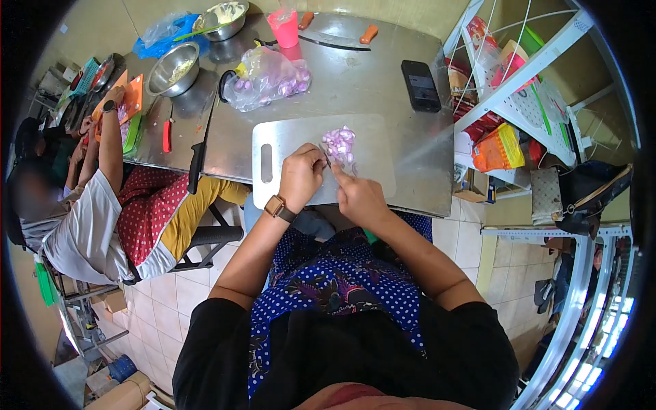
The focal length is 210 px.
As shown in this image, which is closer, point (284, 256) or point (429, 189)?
point (429, 189)

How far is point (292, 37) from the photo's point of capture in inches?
17.20

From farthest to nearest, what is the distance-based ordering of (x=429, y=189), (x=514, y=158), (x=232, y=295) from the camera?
(x=514, y=158) → (x=429, y=189) → (x=232, y=295)

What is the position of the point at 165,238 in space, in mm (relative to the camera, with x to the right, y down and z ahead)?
(-531, 119, 526)

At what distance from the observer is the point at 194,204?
0.609 metres

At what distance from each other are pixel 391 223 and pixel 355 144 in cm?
18.5

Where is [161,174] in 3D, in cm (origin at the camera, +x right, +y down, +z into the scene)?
(-68.3, -11.3, 65.5)

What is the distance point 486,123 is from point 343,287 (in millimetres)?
696

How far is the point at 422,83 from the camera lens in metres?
0.428

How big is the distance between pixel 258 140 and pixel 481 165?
0.771 m

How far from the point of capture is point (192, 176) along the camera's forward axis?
400 mm

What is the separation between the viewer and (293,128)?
0.429m

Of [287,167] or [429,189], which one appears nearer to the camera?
[287,167]

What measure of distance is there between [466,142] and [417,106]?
352 mm

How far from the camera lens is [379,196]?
13.70 inches

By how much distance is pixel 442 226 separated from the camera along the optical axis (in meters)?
1.131

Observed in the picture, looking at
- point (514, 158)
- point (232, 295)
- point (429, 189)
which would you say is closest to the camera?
point (232, 295)

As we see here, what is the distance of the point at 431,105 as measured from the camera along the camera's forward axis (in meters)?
0.425

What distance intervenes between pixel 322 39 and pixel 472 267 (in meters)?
1.458

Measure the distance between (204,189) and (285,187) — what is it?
0.454 meters

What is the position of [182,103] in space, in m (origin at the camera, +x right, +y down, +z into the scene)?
(-0.416, -0.284, 0.442)

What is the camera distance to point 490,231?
3.634ft
